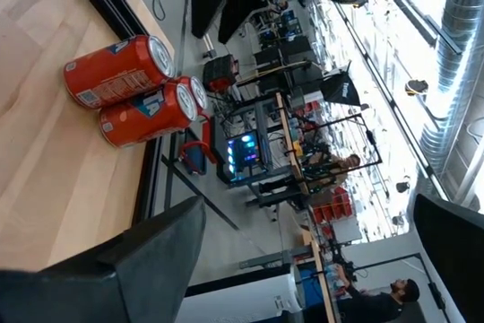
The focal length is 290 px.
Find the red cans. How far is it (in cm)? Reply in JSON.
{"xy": [128, 85], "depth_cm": 36.8}
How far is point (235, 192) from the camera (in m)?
3.591
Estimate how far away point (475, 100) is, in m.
3.441
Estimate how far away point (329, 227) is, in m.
3.208
